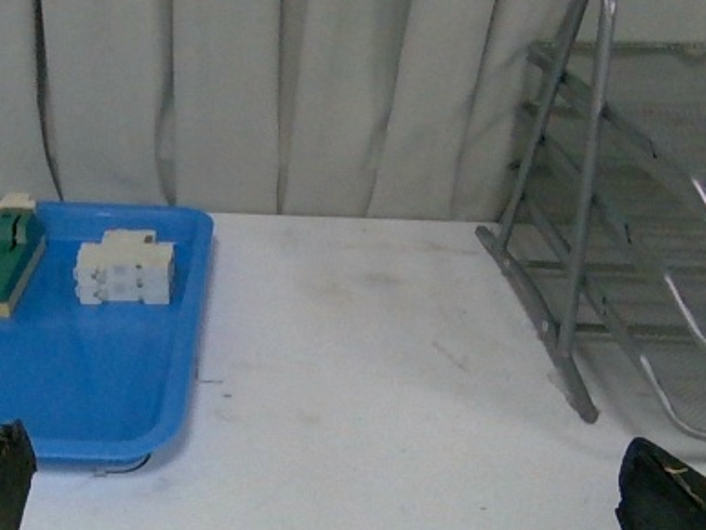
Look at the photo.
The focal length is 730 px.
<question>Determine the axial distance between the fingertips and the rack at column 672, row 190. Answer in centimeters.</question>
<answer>29.5 centimeters along the approach axis.</answer>
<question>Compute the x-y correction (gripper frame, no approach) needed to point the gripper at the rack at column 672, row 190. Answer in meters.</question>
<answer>The gripper should go 0.228 meters right and 0.089 meters down.</answer>
